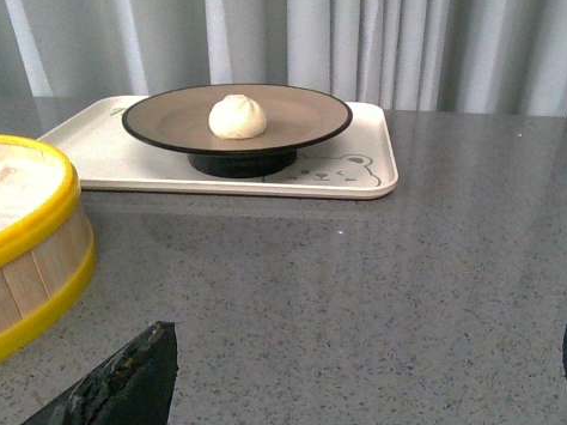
Operator: Point to a bun.
Robot: (x=238, y=116)
Operator: At which pixel can you see any tray, and how far away, in m?
Robot: (x=345, y=176), 0.46 m
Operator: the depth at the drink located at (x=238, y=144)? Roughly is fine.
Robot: Not in frame.
Operator: Give the pixel coordinates of a plate.
Robot: (x=310, y=119)
